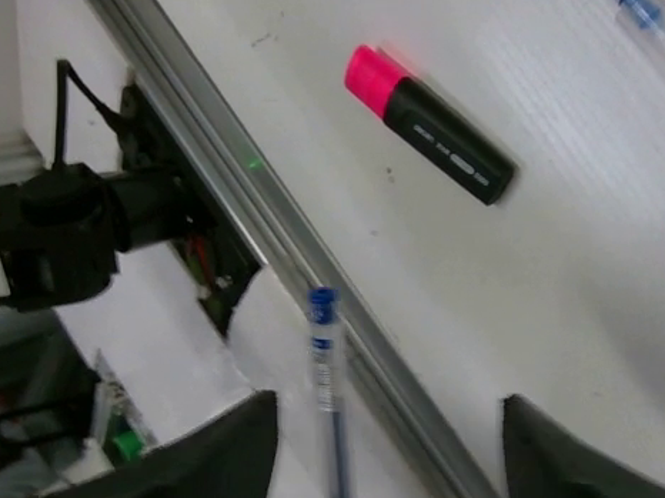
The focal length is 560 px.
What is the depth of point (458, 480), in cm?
38.5
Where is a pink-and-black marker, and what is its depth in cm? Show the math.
Position in the image: (408, 107)
Endpoints: (411, 143), (445, 103)
Apparent span = √((445 - 411)² + (143 - 103)²) = 52 px
Real span ≈ 2.5 cm
Distance = focal length × real span / apparent span = 560 × 2.5 / 52 = 26.9 cm
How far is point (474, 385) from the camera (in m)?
0.340
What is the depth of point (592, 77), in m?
0.227
